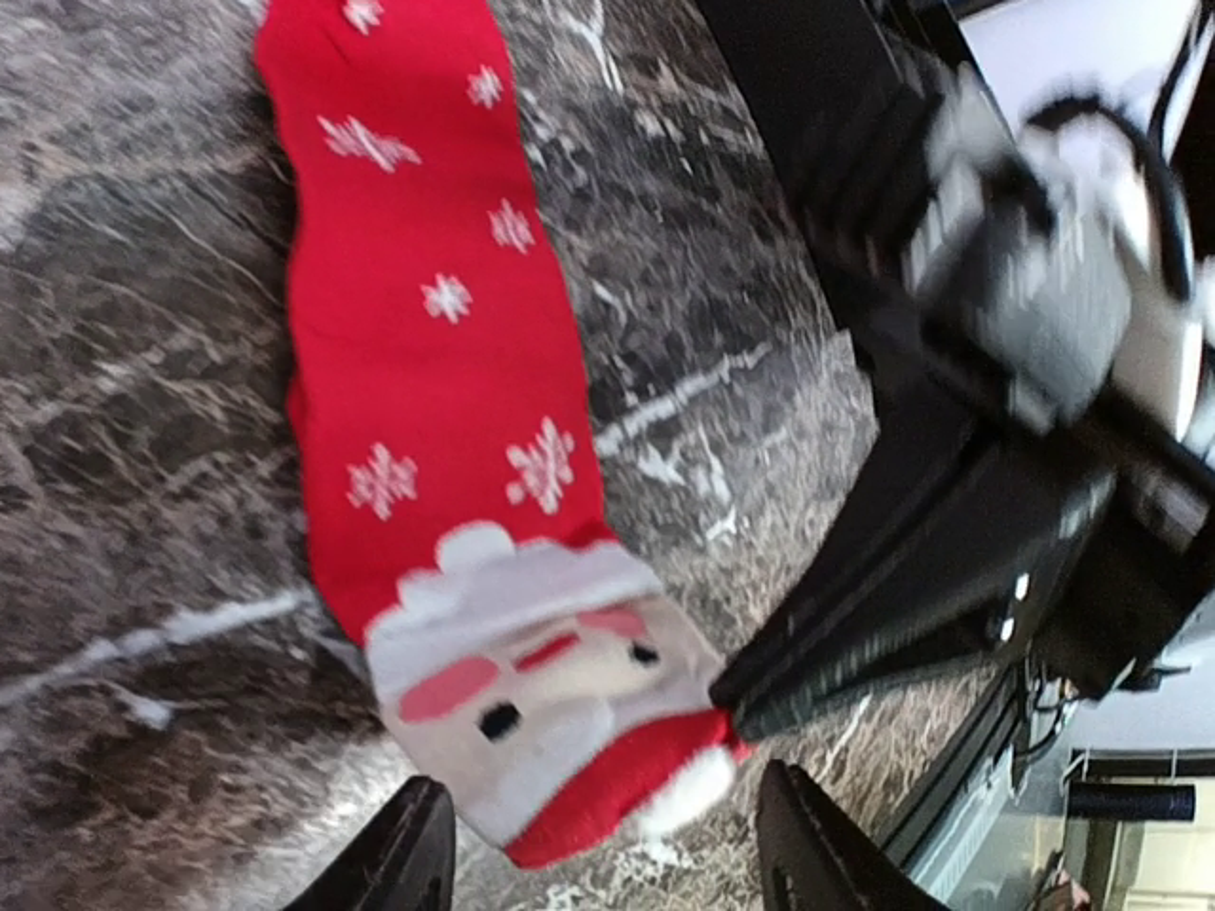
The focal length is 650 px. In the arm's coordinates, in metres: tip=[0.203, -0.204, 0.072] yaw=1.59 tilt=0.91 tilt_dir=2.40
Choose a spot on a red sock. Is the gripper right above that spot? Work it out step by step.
Red sock: at (542, 678)
Going straight down, the gripper lands at: (531, 772)
Error right in the image ≈ 0.011 m
Error up in the image ≈ 0.015 m
Image right, in the arm's axes = (cos(yaw), sin(yaw)) = (cos(1.59), sin(1.59)) = (-0.019, 1.000)
Image up, in the arm's axes = (-sin(yaw), cos(yaw)) = (-1.000, -0.019)
Move = error right × image right + error up × image up = 0.011 × (-0.019, 1.000) + 0.015 × (-1.000, -0.019) = (-0.015, 0.011) m
New position = tip + move = (0.203, -0.204) + (-0.015, 0.011) = (0.188, -0.193) m
Distance to move = √((-0.015)² + 0.011²) = 0.019 m
Lined up (within 0.02 m)? 0.019 < 0.02, so yes
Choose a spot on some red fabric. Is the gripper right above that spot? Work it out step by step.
Red fabric: at (399, 378)
Going straight down, the gripper lands at: (531, 772)
Error right in the image ≈ -0.010 m
Error up in the image ≈ 0.078 m
Image right, in the arm's axes = (cos(yaw), sin(yaw)) = (cos(1.59), sin(1.59)) = (-0.019, 1.000)
Image up, in the arm's axes = (-sin(yaw), cos(yaw)) = (-1.000, -0.019)
Move = error right × image right + error up × image up = -0.010 × (-0.019, 1.000) + 0.078 × (-1.000, -0.019) = (-0.078, -0.011) m
New position = tip + move = (0.203, -0.204) + (-0.078, -0.011) = (0.125, -0.215) m
Distance to move = √((-0.078)² + (-0.011)²) = 0.079 m
Lined up (within 0.02 m)? 0.079 ≥ 0.02, so no
